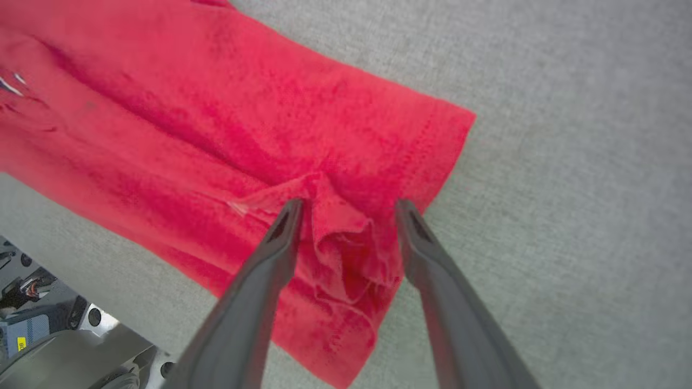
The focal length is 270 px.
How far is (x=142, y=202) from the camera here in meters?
0.135

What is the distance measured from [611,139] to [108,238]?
0.874ft

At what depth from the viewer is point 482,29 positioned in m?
0.121

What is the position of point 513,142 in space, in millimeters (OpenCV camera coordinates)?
(78, -22, 119)

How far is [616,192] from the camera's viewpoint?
11.4 cm

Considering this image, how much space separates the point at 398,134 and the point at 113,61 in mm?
156

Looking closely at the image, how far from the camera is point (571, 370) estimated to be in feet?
0.384

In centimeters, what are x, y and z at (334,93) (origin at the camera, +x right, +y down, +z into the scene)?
(-0.4, -4.5, 12.2)

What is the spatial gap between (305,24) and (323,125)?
2.04 inches

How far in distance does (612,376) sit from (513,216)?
9.1 centimetres

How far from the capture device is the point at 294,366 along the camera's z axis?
135mm

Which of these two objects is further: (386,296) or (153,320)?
(153,320)

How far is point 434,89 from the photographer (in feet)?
0.401

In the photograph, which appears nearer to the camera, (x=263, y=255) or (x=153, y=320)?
(x=263, y=255)

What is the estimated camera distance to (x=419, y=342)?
0.413ft

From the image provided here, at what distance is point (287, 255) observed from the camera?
0.277 feet

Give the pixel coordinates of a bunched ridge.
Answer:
(340,243)

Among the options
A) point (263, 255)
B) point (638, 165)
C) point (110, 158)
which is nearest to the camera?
point (263, 255)
